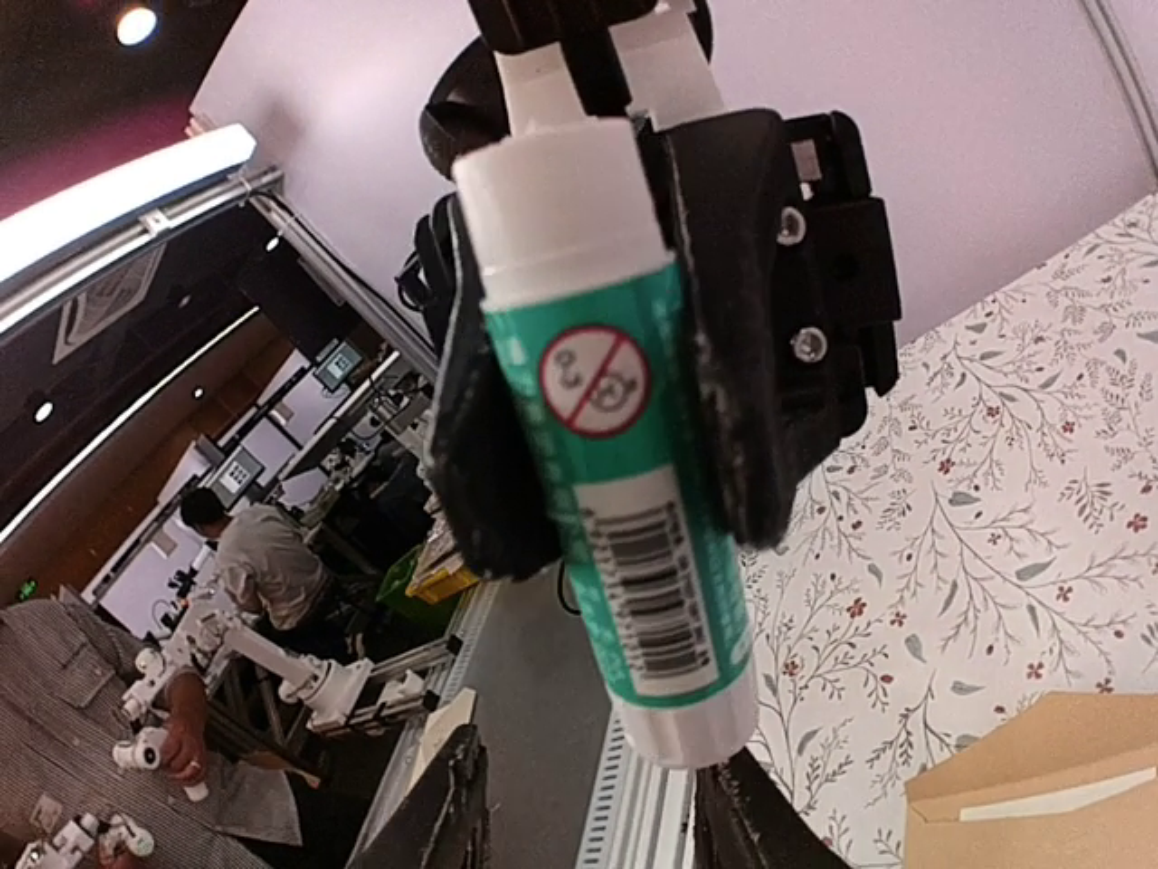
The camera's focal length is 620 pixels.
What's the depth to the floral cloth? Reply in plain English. Approximately 424 mm.
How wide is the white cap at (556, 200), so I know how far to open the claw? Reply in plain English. Close to 17 mm.
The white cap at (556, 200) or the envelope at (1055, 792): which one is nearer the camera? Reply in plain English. The closer one is the white cap.
